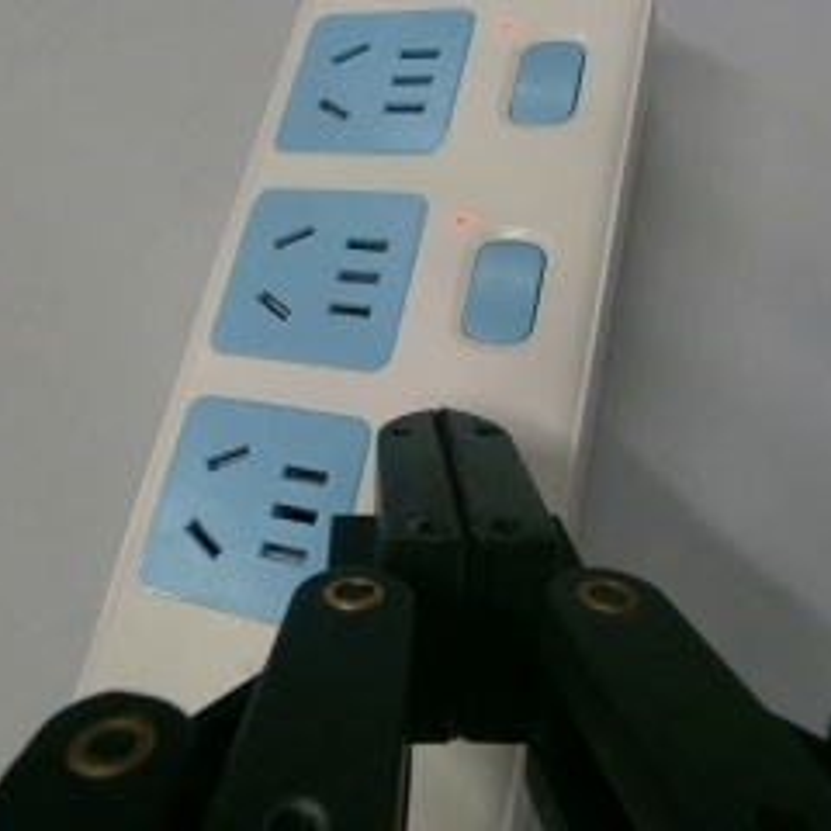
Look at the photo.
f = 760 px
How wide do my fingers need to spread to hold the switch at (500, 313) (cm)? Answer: The width across the switch at (500, 313) works out to 1.0 cm.
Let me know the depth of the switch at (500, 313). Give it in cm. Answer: From where the picture was taken, the switch at (500, 313) is about 11.9 cm away.
